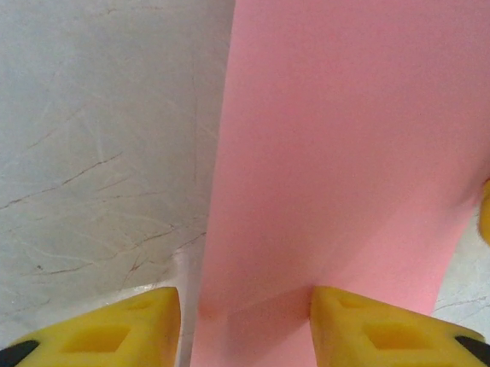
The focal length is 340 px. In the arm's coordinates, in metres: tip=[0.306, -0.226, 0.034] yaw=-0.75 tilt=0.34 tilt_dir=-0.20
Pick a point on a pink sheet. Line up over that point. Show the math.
Pink sheet: pixel (370, 113)
Where the gripper would land: (232, 278)
Offset right in the image ≈ 0.042 m
Offset up in the image ≈ 0.050 m
Image right, in the arm's axes = (cos(yaw), sin(yaw)) = (cos(-0.75), sin(-0.75)) = (0.732, -0.682)
Image up, in the arm's axes = (-sin(yaw), cos(yaw)) = (0.682, 0.732)
Move = offset right * image right + offset up * image up = 0.042 * (0.732, -0.682) + 0.050 * (0.682, 0.732) = (0.065, 0.008) m
Goal = tip + move = (0.306, -0.226) + (0.065, 0.008) = (0.371, -0.218) m
Distance to move = sqrt(0.065^2 + 0.008^2) = 0.065 m
Already lined up (within 0.02 m)? 0.065 >= 0.02, so no
